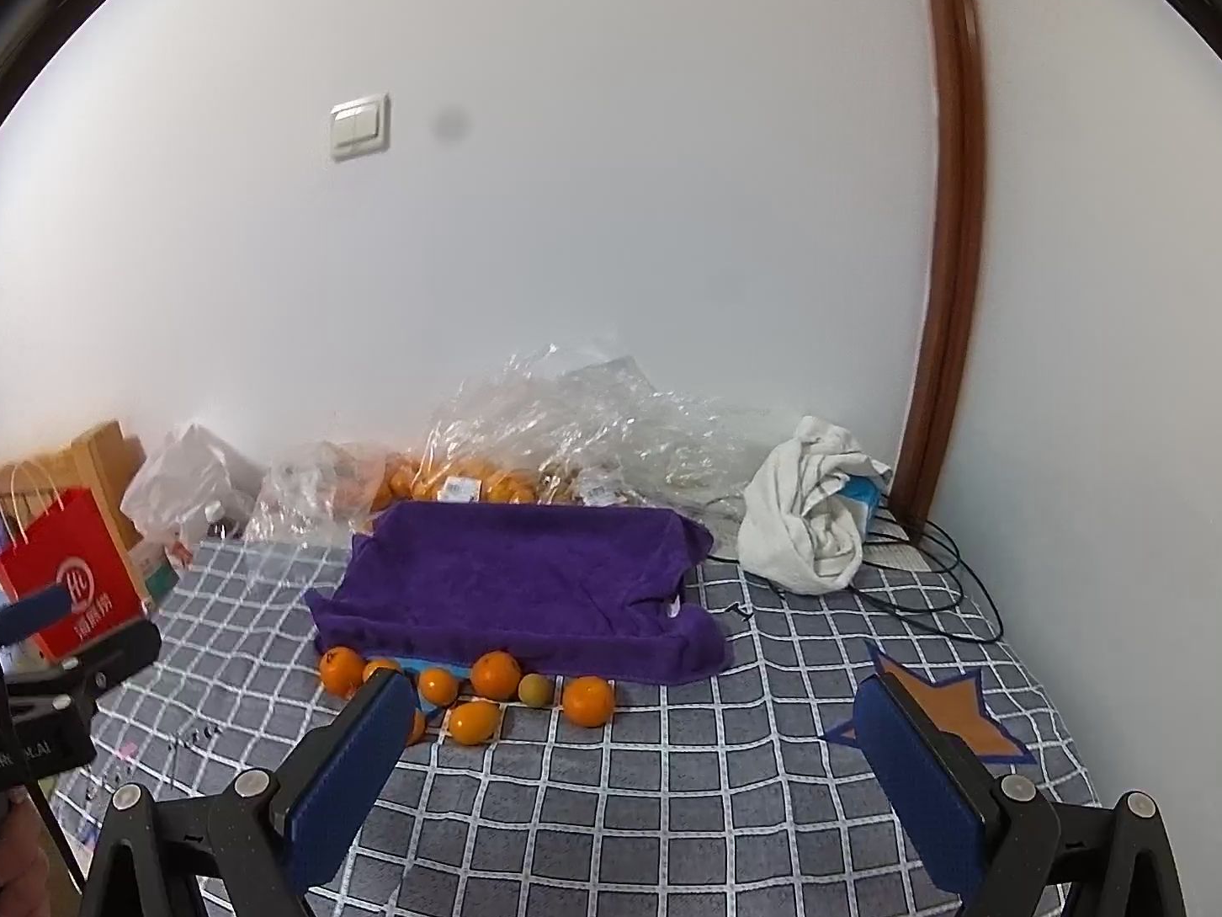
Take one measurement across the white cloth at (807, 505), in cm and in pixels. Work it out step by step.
Real size ≈ 13.5 cm
Endpoints: (747, 485), (859, 523)
Apparent size = √((859 − 747)² + (523 − 485)²) = 118 px
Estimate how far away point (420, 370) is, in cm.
65.6
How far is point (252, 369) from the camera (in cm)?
63.1
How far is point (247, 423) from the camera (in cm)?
67.7
